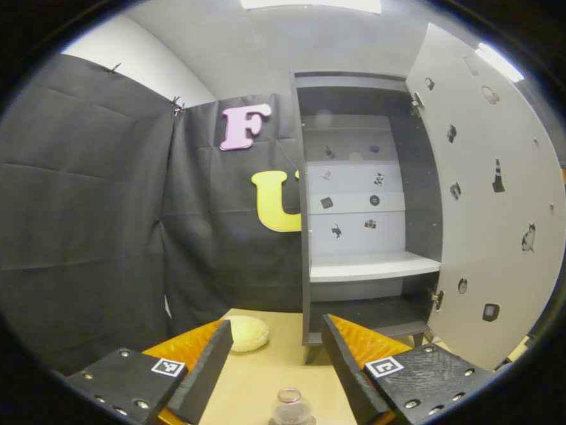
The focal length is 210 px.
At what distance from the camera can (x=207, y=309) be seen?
95.0 cm

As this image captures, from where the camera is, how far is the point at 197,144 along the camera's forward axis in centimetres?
103.7

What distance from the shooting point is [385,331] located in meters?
0.407

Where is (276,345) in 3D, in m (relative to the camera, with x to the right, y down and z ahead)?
(-0.019, 0.537, 0.575)

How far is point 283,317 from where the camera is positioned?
0.792 metres

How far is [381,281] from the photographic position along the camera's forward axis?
64.3cm

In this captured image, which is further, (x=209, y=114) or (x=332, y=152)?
(x=209, y=114)

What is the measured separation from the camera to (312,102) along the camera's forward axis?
0.635 meters

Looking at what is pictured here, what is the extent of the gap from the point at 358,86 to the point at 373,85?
0.053 metres

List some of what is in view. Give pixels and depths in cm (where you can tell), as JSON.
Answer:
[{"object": "pale door", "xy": [481, 229]}, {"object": "dark cabinet", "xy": [309, 241], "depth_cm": 45.6}, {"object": "small clear round bottle", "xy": [291, 410]}, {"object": "tan table", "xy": [259, 381]}]

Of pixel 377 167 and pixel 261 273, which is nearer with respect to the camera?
pixel 377 167

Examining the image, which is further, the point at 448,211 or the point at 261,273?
the point at 261,273

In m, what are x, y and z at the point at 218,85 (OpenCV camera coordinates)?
(-0.858, -1.970, 2.110)

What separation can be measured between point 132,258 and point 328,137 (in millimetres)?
1055

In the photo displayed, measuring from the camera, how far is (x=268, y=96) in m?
1.085

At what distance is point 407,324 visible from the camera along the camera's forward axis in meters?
0.411

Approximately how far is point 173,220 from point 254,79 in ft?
7.549

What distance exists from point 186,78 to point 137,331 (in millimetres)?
2630
